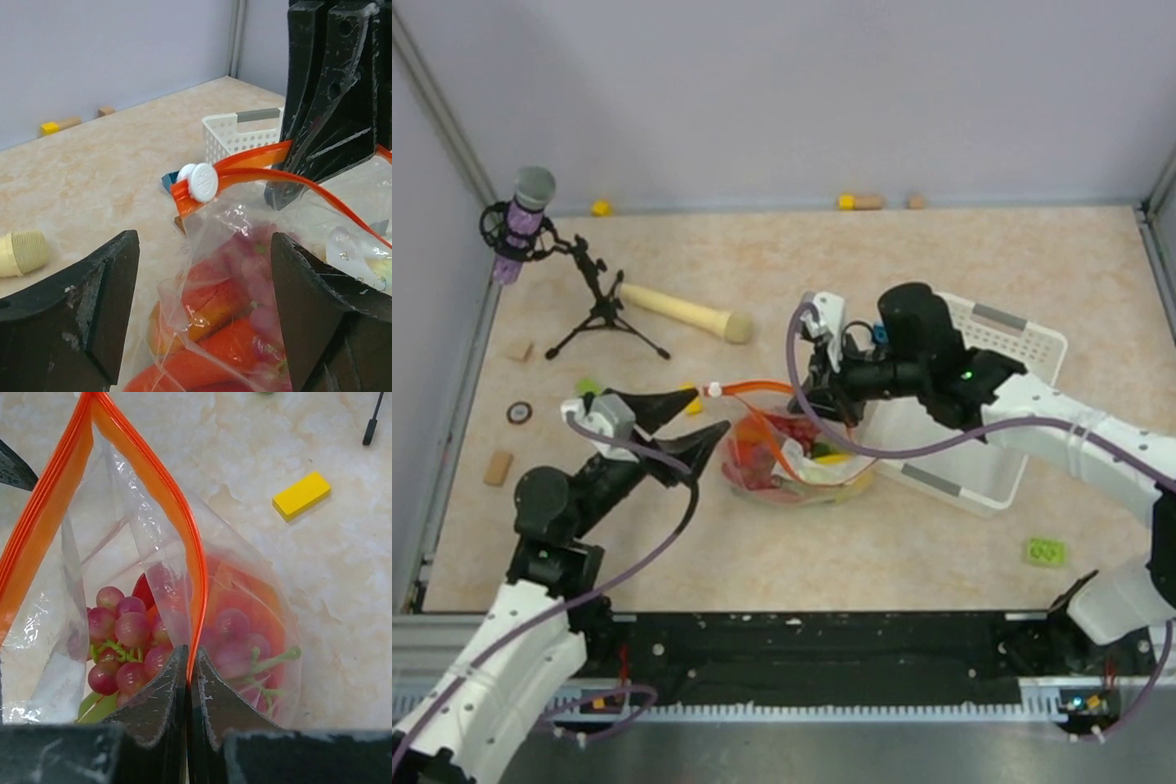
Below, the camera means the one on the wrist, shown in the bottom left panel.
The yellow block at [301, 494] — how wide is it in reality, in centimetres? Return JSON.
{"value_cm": 2.8}
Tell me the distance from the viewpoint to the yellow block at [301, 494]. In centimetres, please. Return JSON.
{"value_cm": 35.2}
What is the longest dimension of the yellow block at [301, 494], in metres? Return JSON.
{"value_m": 0.055}
